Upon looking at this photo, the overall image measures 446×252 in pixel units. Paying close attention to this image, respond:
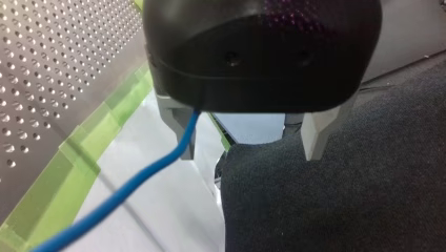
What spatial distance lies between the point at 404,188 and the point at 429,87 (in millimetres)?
255

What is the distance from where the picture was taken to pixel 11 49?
0.308 meters

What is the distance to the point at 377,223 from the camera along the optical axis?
54.6cm

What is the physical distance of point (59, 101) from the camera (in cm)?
34.0

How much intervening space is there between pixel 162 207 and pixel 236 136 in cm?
46.2

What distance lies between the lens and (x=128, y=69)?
509mm

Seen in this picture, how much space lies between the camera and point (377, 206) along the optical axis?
56.5cm

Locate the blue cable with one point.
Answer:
(132, 184)

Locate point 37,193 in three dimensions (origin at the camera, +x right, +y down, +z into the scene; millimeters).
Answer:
(-162, 49, 274)

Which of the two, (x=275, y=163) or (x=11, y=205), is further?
(x=275, y=163)

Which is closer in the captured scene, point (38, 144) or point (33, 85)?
point (38, 144)

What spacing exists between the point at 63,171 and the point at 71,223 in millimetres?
50

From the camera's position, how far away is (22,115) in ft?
0.954

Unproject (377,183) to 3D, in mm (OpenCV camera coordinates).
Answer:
(278, 87, 589)

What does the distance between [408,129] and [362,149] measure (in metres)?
0.093

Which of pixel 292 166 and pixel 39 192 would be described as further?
pixel 292 166

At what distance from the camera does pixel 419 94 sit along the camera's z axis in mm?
680

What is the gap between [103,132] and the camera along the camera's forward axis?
0.387 m
